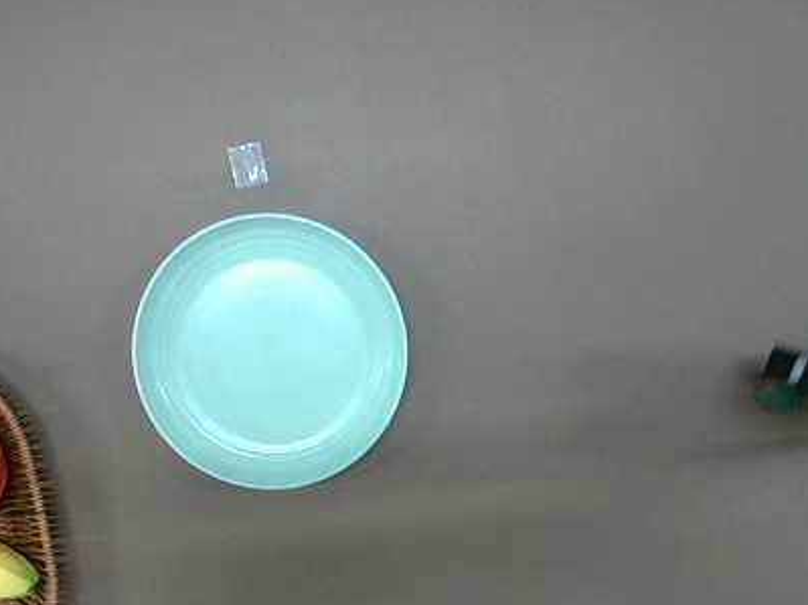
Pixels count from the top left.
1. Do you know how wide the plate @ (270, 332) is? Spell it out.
twenty centimetres
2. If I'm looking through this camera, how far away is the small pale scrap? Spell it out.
fifty-six centimetres
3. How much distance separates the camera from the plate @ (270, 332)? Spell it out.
fifty-eight centimetres
